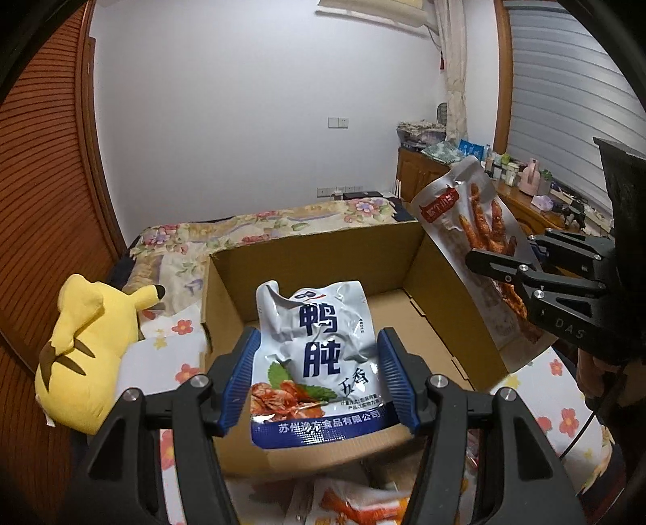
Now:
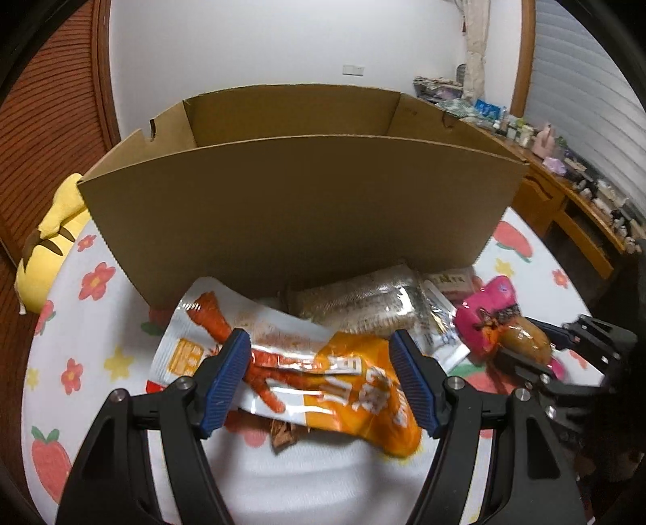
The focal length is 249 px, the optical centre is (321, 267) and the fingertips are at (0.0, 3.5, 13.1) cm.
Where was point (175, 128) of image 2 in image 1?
[215, 299]
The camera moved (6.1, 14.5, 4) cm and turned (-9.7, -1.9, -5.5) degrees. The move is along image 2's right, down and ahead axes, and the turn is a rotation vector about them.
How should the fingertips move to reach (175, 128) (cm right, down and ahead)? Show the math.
In image 1: (215, 299)
Lens distortion: too large to triangulate
Depth ~ 20.8 cm
Right of the camera ~ -16.2 cm
Down from the camera ~ -15.4 cm
Offset = (right, down, depth) - fingertips = (-16.2, -15.4, 20.8) - (0.0, 3.5, 13.1) = (-16.2, -18.9, 7.7) cm
Would closing now pinch that exact spot? no
